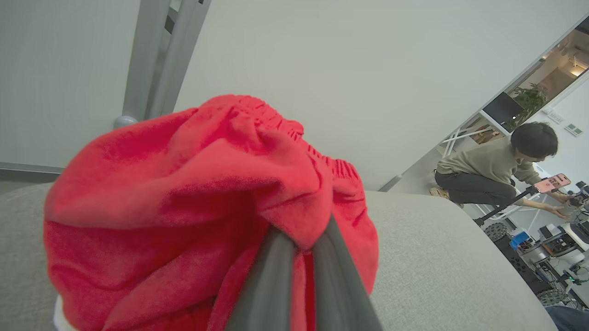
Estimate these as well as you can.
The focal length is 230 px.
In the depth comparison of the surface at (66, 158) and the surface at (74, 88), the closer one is the surface at (74, 88).
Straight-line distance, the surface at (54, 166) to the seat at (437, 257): 756 mm.
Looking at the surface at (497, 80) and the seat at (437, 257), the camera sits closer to the seat at (437, 257).
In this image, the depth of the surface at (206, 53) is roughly 380 mm.
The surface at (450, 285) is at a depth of 365 mm.
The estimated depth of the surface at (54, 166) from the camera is 419 mm.
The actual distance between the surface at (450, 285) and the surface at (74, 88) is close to 690 mm.
